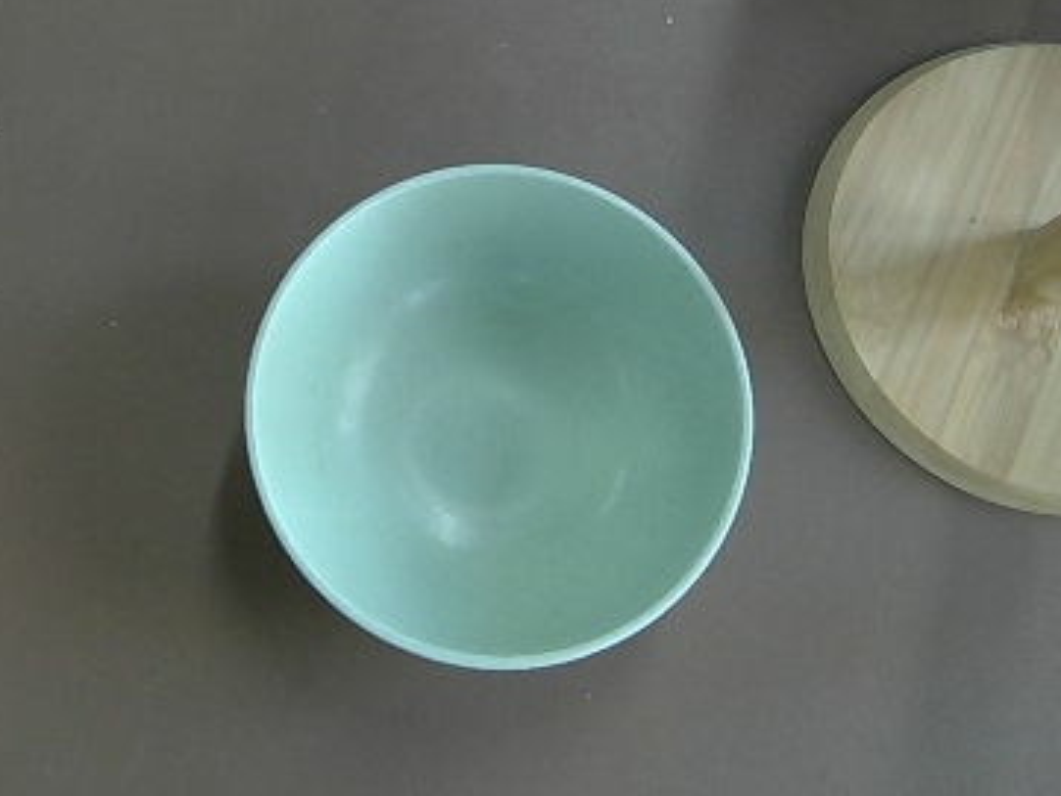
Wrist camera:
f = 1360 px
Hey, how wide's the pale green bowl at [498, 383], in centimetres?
roughly 13.3 cm
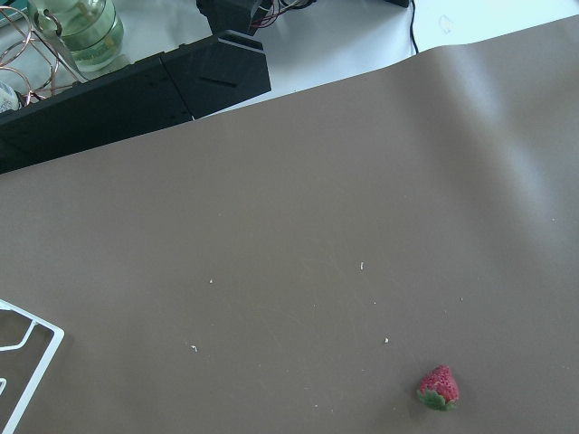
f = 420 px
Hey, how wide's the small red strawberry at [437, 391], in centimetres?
roughly 3.3 cm
